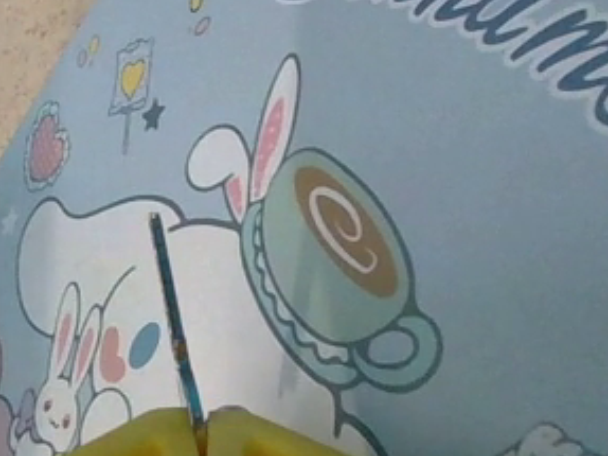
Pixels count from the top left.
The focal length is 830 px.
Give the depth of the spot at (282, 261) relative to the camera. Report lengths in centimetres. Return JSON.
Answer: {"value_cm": 11.3}
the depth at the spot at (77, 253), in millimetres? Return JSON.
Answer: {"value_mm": 146}
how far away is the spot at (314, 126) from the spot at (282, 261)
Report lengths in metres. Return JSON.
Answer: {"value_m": 0.019}
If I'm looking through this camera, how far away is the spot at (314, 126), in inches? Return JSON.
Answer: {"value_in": 4.5}
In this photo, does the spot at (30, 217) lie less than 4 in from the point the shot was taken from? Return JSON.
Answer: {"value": false}
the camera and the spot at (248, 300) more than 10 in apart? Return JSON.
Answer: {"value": false}
